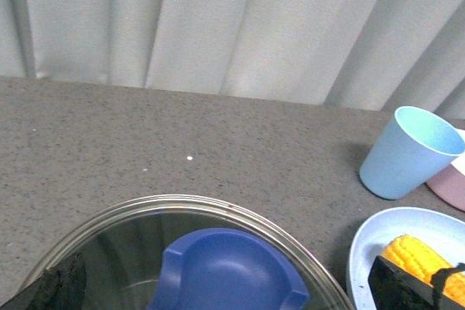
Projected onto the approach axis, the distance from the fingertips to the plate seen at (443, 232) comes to 20.8 cm.
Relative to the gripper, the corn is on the right.
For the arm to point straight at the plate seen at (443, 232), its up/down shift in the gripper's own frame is 13.3 cm down.
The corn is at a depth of 28.5 cm.
